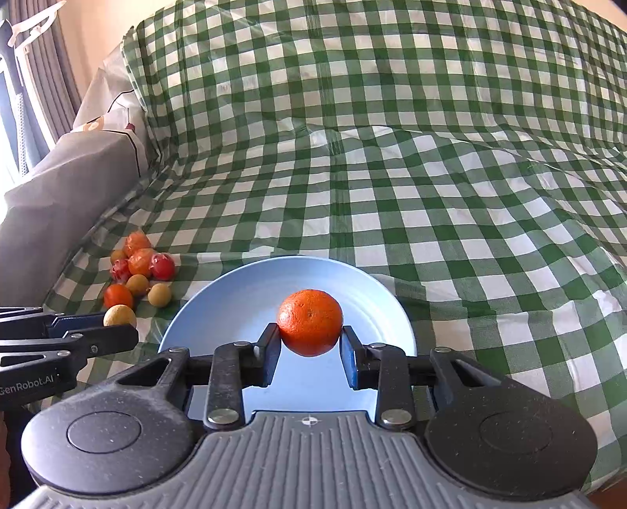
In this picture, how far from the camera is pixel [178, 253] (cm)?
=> about 36.4 cm
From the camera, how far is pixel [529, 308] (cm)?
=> about 21.9 cm
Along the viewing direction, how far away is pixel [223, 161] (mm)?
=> about 542 mm
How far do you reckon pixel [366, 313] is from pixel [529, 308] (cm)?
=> about 16.2 cm
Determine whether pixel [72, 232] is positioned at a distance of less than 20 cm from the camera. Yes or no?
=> no
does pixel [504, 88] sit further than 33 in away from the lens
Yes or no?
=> no
